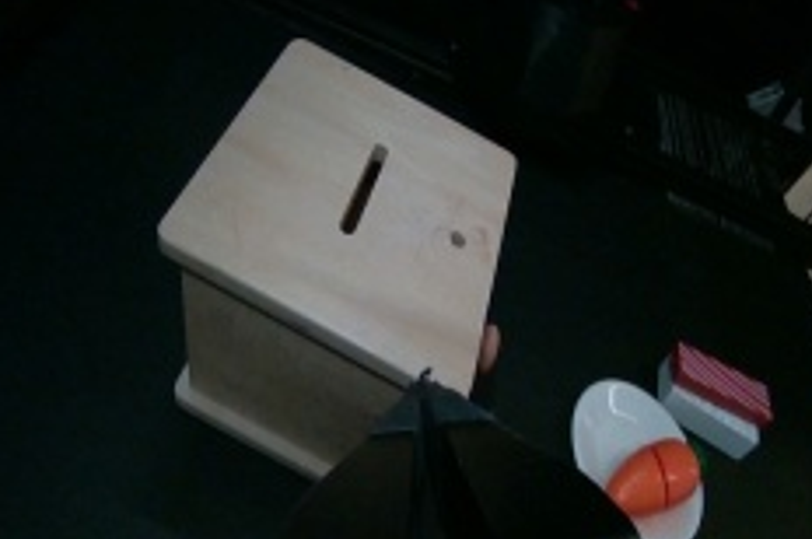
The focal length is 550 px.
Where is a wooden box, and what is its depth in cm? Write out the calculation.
Pixel: (341, 243)
Endpoints: (184, 190), (478, 353)
Size in the image = √((478 - 184)² + (353 - 190)²) = 336 px
Real size ≈ 14.5 cm
Depth = focal length · real size / size in the image = 550 · 14.5 / 336 = 23.7 cm
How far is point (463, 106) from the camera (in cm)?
53.7
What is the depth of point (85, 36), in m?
0.438
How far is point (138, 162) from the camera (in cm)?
39.1
